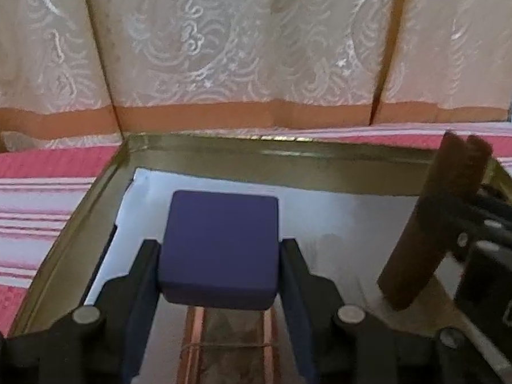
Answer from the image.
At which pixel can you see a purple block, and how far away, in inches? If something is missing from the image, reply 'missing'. (221, 248), 4 in
